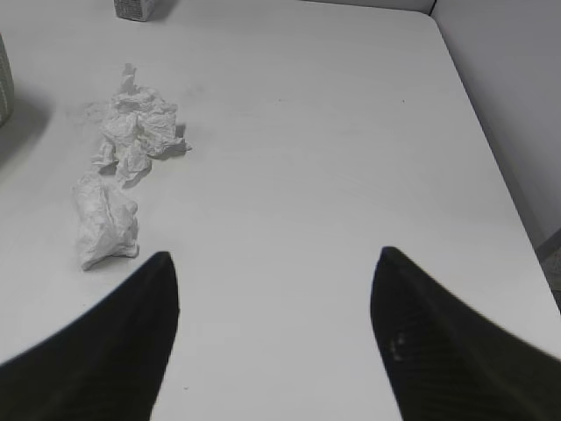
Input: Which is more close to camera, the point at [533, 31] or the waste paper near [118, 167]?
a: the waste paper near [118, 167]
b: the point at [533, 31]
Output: a
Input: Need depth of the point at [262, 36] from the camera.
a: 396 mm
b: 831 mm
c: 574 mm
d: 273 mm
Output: c
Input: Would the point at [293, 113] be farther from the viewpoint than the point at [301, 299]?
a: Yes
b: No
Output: a
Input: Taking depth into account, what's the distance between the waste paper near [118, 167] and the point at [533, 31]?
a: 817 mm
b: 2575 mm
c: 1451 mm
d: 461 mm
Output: d
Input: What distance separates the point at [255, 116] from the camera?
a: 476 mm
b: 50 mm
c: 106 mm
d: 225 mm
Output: a
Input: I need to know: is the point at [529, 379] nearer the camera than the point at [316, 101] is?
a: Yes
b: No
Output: a
